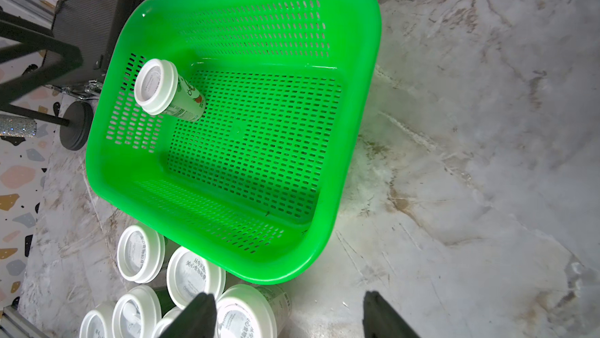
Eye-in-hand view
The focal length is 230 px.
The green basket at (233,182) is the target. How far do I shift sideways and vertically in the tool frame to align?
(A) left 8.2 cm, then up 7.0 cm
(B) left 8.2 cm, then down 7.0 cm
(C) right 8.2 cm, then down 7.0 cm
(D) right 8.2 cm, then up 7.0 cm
B
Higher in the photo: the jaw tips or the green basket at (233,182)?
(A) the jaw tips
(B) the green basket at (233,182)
B
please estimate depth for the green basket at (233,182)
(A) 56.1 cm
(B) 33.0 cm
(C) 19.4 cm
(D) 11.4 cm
B
